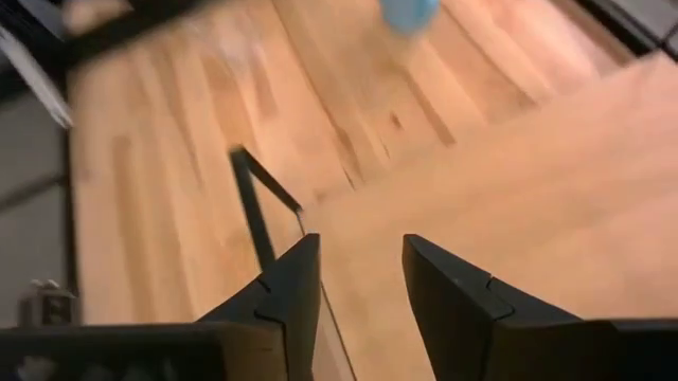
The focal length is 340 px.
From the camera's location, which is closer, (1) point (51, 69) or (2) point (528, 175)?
(2) point (528, 175)

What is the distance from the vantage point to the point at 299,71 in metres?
0.493

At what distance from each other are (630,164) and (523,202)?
0.101 meters

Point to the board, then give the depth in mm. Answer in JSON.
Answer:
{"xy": [509, 191], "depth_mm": 326}

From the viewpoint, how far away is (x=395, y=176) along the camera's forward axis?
1.165ft

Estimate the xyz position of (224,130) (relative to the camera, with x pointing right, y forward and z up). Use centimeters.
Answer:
(-15.8, 48.1, 8.2)

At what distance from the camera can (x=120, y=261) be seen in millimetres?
435

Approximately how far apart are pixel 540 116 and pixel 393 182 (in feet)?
0.532

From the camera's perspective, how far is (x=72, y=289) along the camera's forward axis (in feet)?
1.418

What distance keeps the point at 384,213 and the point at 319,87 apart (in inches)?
8.74

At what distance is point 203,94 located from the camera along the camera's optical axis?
1.688 ft

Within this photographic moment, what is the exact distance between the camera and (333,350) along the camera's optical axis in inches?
13.49

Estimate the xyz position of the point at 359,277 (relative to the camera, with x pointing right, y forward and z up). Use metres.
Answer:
(0.021, 0.325, -0.083)

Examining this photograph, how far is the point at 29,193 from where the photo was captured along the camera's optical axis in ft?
1.677

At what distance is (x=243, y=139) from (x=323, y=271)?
0.755 feet

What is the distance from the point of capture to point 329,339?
34.7cm

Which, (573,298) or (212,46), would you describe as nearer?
(573,298)

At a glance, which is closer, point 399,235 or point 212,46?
point 399,235
